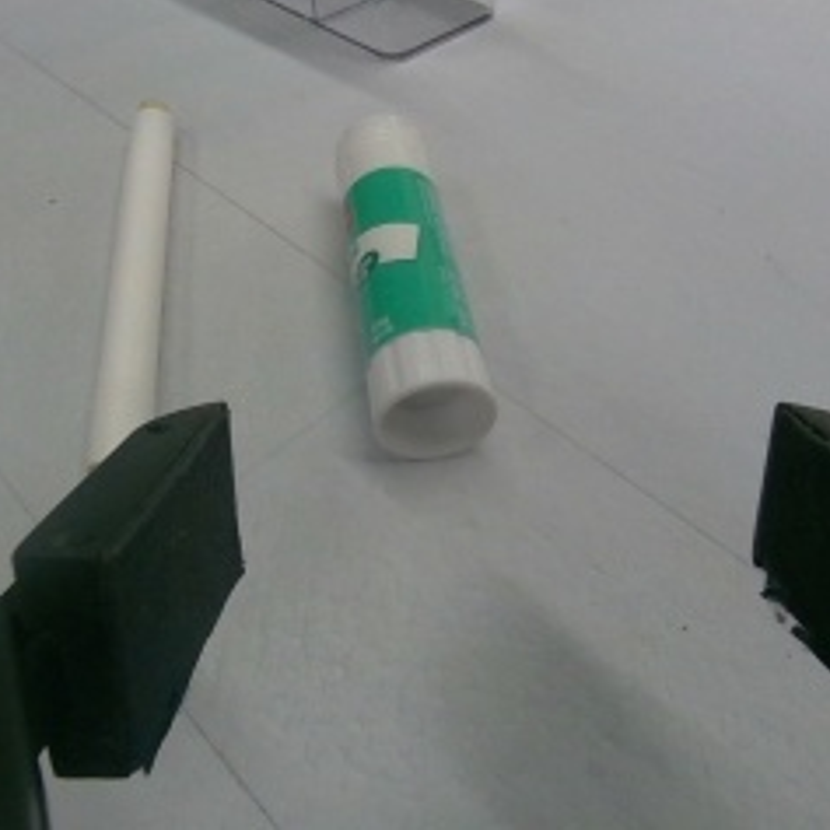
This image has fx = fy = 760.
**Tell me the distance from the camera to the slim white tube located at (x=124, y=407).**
Approximately 160 millimeters

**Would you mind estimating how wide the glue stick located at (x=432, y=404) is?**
Approximately 22 millimeters

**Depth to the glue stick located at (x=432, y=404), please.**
Approximately 148 millimeters

